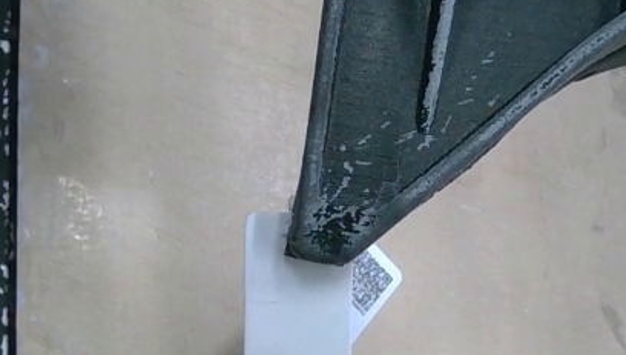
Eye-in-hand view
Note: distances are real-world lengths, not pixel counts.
Prompt: distance between the spot at pixel (405, 257) and the spot at pixel (589, 286)?
Response: 0.145 meters

Prompt: Checking: how far is the spot at pixel (528, 297) from my camera right now?
Response: 0.419 meters

Prompt: For this photo, is the spot at pixel (589, 286) or the spot at pixel (166, 22) closer to the camera?
Response: The spot at pixel (166, 22)

Prompt: the spot at pixel (80, 165) vs the spot at pixel (534, 199), which is further away
Response: The spot at pixel (534, 199)

Prompt: What depth does the camera see the spot at pixel (465, 108) at?
Response: 0.138 meters

